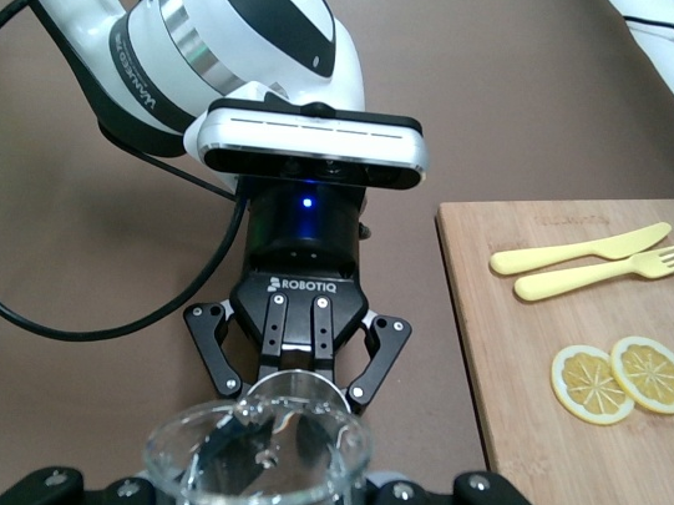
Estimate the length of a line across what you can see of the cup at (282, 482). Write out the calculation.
Physical size ~ 4.9 cm
Opposite edges: (153, 482), (364, 482)
Size in the image = 364 - 153 = 211 px
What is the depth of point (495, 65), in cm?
60.7
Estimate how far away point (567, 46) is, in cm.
63.0
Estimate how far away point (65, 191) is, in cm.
48.5
